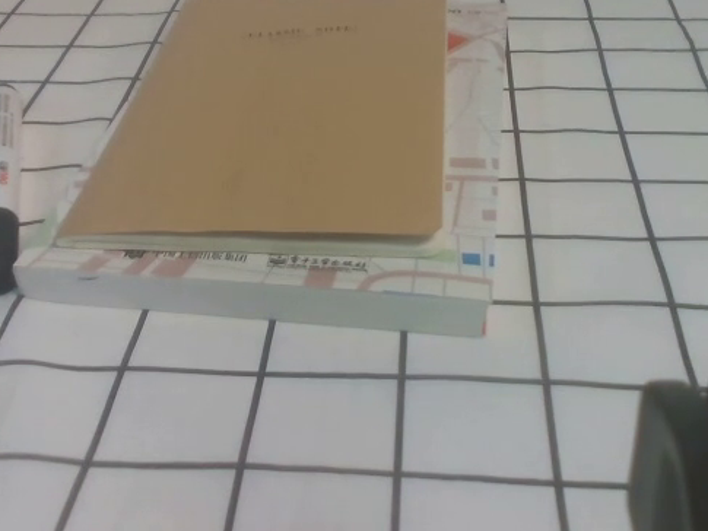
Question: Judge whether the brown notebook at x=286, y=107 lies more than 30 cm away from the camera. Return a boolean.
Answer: True

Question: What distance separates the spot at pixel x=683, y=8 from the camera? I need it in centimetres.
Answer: 50 cm.

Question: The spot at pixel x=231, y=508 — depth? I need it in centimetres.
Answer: 26 cm.

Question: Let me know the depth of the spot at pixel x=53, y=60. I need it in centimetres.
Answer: 48 cm.

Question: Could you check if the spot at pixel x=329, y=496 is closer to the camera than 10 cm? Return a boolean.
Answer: False

